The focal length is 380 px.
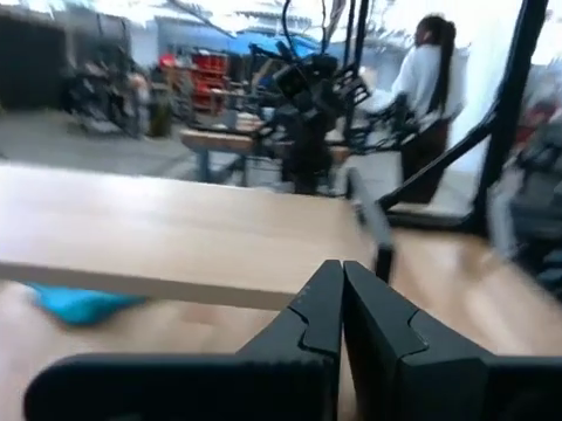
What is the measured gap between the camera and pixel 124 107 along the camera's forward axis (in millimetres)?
4179

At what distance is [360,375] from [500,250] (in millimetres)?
703

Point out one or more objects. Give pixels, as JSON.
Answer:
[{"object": "person", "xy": [427, 82]}]

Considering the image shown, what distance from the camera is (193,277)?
202 mm

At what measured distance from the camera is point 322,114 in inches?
22.77

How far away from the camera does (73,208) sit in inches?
11.02

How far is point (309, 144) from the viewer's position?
23.99 inches

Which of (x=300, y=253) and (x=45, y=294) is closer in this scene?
(x=300, y=253)

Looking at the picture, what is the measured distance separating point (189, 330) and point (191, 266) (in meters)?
0.200

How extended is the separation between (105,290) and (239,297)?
0.069m

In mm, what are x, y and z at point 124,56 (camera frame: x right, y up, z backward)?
(-1589, 1574, -4012)

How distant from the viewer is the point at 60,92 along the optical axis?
165.30 inches

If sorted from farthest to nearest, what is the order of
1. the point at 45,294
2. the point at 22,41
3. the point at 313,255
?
the point at 22,41 → the point at 45,294 → the point at 313,255

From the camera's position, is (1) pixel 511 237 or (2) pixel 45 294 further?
(1) pixel 511 237

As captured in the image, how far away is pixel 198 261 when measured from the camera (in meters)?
0.222

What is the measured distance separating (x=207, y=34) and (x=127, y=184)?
3.995 meters

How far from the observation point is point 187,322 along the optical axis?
401 mm

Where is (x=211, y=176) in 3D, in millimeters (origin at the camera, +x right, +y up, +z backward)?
(-350, 175, -1969)
